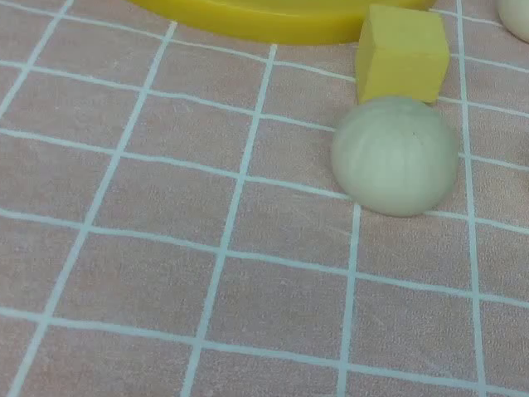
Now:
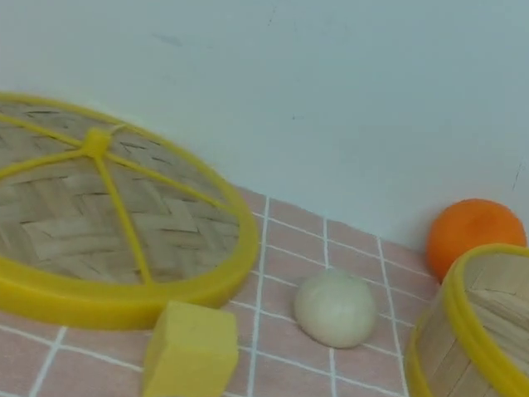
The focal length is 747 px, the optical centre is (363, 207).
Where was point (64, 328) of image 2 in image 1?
[274, 45]
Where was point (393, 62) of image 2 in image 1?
out of view
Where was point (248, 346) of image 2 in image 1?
[455, 53]
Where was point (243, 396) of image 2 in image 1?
[457, 99]
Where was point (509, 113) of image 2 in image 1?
out of view
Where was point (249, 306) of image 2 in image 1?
[449, 12]
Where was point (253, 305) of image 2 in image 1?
[453, 11]
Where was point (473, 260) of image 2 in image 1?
out of view
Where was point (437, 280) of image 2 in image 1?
out of view
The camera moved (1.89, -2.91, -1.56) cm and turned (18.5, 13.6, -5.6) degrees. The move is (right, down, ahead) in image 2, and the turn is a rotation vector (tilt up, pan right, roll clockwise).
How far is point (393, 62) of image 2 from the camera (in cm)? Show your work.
In image 1: out of view, so can't triangulate
Estimated depth: about 55.5 cm
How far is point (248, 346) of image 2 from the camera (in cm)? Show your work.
In image 1: (455, 53)
Lens distortion: small
Without the rotation = (455, 53) rotated by (-18.5, -13.6, 5.6) degrees = (278, 298)
Parallax in y = 298 - 346 = -48 px
Pixels from centre = 298 - 207 = 91 px
Depth = (focal length * move down - pixels from centre * move ahead) / parallax = (747 * (-2.91) - 91 * (-1.56)) / (-48) = (-2173.77 - (-141.96)) / (-48) = -2031.81 / (-48) = 42.3 cm
